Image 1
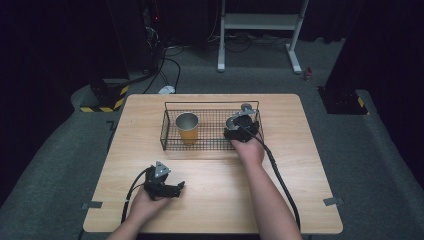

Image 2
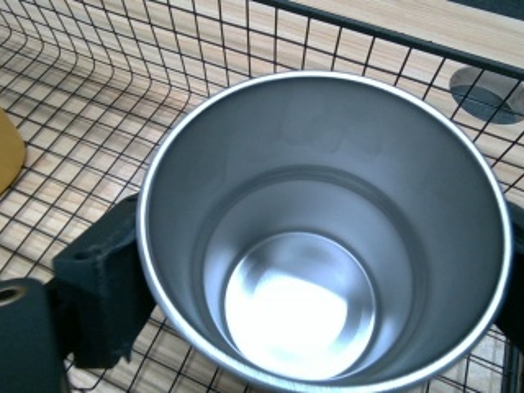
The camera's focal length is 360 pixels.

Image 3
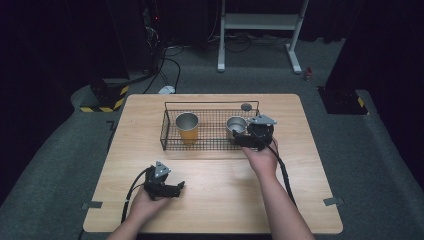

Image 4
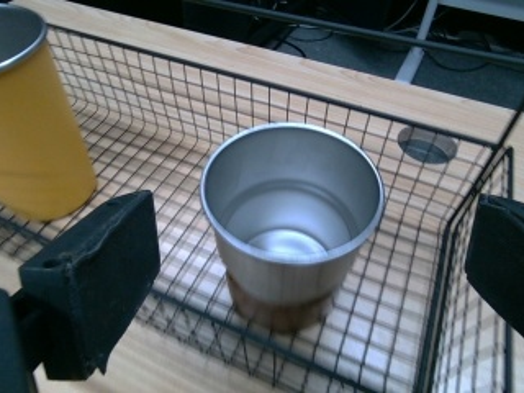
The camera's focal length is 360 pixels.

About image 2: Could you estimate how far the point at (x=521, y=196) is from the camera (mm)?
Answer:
around 175 mm
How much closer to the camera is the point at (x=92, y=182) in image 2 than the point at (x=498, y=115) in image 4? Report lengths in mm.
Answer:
136 mm
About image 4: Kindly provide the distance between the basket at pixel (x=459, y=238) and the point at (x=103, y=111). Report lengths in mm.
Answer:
around 310 mm
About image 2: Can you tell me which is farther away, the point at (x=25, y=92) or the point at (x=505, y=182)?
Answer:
the point at (x=25, y=92)
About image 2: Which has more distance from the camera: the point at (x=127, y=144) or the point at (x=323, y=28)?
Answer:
the point at (x=323, y=28)
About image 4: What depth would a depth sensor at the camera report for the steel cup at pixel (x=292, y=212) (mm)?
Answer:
around 217 mm
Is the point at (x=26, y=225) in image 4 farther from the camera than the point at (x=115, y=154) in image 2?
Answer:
yep
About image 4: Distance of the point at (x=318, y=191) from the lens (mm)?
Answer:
around 203 mm
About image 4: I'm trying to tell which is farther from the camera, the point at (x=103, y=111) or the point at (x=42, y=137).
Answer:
the point at (x=103, y=111)
